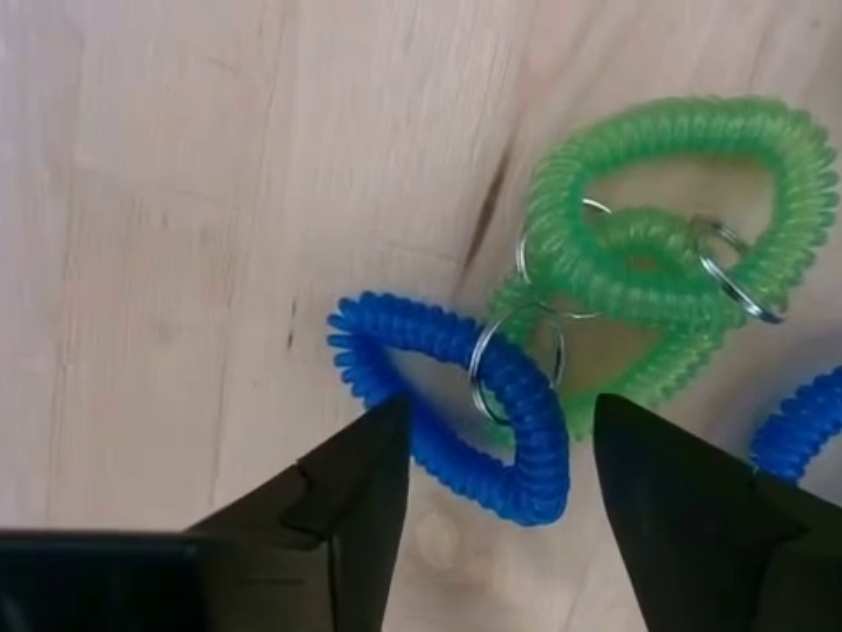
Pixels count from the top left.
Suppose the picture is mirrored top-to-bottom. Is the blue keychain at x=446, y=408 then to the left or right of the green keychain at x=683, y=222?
left
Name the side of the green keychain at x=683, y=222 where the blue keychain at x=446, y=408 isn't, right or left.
right
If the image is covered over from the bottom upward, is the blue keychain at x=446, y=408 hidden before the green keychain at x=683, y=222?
yes
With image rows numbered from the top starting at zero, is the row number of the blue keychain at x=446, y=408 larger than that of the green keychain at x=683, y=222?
yes
